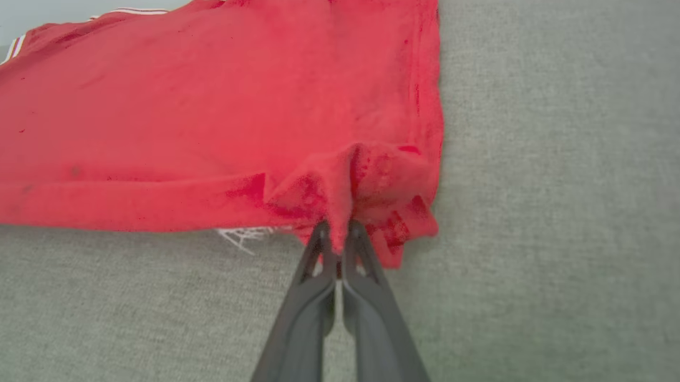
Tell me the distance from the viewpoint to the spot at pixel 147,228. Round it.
0.16 metres
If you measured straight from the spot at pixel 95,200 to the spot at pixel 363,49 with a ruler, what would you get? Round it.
0.17 metres
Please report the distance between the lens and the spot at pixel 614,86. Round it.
0.17 metres
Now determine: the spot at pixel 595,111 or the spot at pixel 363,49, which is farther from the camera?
the spot at pixel 363,49
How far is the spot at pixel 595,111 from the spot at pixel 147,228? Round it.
0.22 metres
